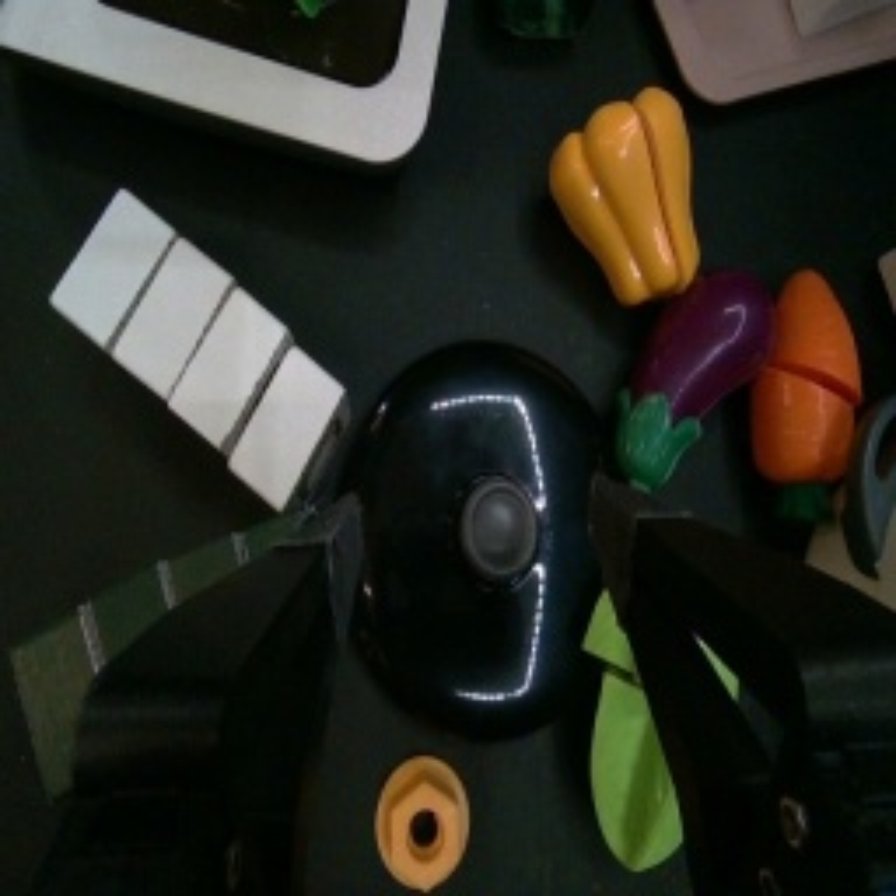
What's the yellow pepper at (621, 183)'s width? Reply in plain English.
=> Looks like 51 mm.
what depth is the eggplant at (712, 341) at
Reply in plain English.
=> It's roughly 220 mm from the lens.
